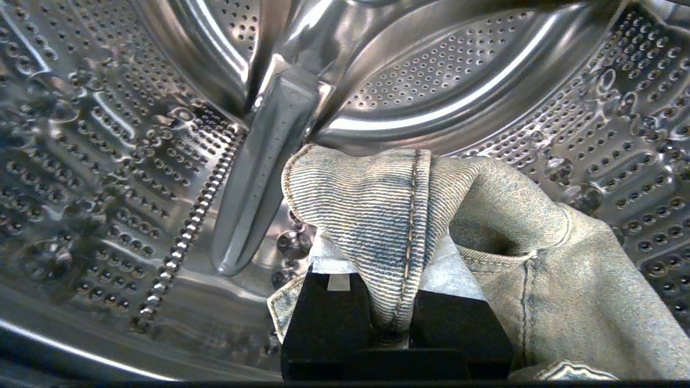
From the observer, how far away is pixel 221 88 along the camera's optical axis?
19.12 inches

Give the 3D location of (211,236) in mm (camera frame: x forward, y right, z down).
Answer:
(350, -135, 45)

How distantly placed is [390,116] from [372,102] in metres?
0.035

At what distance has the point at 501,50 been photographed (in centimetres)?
47.2

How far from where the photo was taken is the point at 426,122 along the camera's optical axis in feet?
1.728

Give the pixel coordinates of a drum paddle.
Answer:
(264, 172)

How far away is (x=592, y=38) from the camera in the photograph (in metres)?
0.399

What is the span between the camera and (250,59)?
0.505m

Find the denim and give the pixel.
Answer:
(378,215)

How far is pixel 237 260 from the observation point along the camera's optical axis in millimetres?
347

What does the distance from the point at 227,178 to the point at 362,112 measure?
0.241 m

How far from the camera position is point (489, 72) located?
484mm

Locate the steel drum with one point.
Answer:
(458, 70)

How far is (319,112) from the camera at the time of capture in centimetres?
53.1

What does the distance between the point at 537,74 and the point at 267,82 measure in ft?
1.215

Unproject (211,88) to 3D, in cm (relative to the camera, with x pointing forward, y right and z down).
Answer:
(47.5, -18.4, -14.2)
